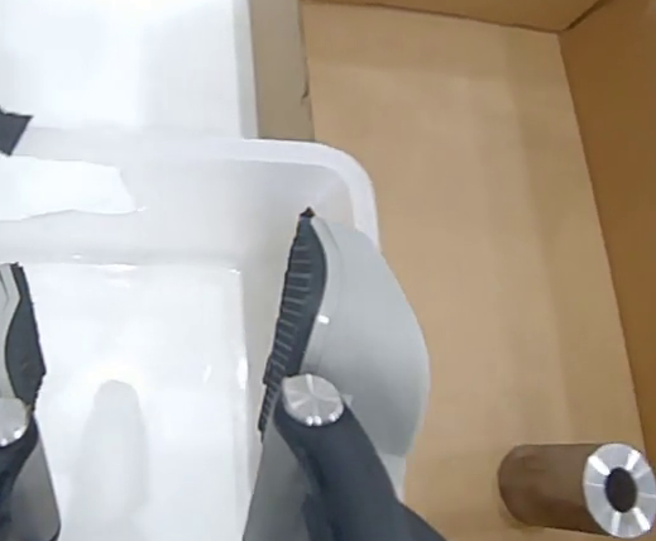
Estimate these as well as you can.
Q1. Which one is more in the foreground, the spot at pixel (650, 243) or the spot at pixel (166, 526)?
a. the spot at pixel (650, 243)
b. the spot at pixel (166, 526)
A1. b

Q2. Estimate the depth separation of the spot at pixel (578, 181) relative to the spot at pixel (374, 228).
a. 17.4cm
b. 12.3cm
c. 24.4cm
d. 34.4cm
A2. a

Q3. Depth of the spot at pixel (450, 187) from the viewer?
a. 14.8cm
b. 34.3cm
c. 22.5cm
d. 9.7cm
A3. b

Q4. So how far away from us is the spot at pixel (373, 133) in this picture?
a. 49.5cm
b. 33.1cm
A4. b

Q5. Estimate depth: the spot at pixel (157, 416).
a. 93.8cm
b. 180.7cm
c. 25.3cm
d. 48.7cm
A5. c

Q6. How far is the spot at pixel (650, 243) to the spot at pixel (450, 187)?
a. 6.8cm
b. 10.8cm
c. 16.9cm
A6. b

